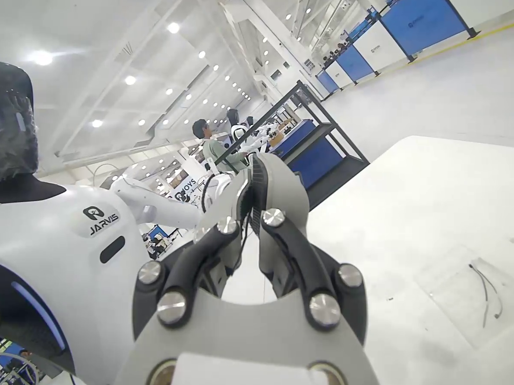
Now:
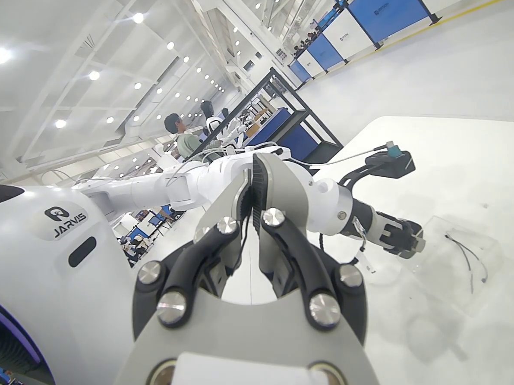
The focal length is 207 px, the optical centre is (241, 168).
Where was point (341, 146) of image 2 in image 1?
[367, 162]
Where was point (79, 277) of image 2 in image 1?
[107, 273]
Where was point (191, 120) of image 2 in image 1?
[217, 126]
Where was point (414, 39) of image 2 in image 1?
[451, 53]
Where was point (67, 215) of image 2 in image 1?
[102, 215]
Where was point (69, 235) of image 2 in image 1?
[103, 233]
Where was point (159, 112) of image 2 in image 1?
[186, 117]
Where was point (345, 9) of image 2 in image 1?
[377, 21]
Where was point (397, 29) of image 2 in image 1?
[433, 42]
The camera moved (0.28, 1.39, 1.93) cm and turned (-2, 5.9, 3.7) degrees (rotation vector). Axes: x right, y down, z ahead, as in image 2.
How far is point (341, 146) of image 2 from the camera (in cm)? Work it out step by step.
Match in image 1: (367, 162)
Lens distortion: small
Corrected for the turn = (367, 162) rotated by (2, -5.9, -3.7) degrees = (339, 148)
Parallax in x = 339 - 341 = -2 px, too small to triangulate
Depth by eye ≈ 138.4 cm
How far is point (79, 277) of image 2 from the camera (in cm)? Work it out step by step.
Match in image 1: (107, 273)
Lens distortion: too large to triangulate
Depth by eye ≈ 32.7 cm
